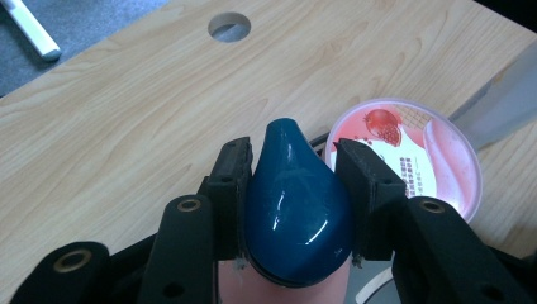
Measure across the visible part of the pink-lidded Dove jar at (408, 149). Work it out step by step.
True span ~ 9.2 cm
Edge pixels: (337, 121), (480, 177)
Span in pixels = sqrt((480 - 337)**2 + (177 - 121)**2) = 154 px
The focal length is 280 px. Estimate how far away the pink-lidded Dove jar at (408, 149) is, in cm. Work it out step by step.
Distance = focal length * true span / span in pixels = 280 * 9.2 / 154 = 16.7 cm
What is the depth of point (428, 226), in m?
0.063
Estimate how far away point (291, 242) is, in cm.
8.3
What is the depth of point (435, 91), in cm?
28.2
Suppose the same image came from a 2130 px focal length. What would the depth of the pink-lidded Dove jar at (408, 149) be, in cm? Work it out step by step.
Distance = focal length * true span / span in pixels = 2130 * 9.2 / 154 = 127.2 cm
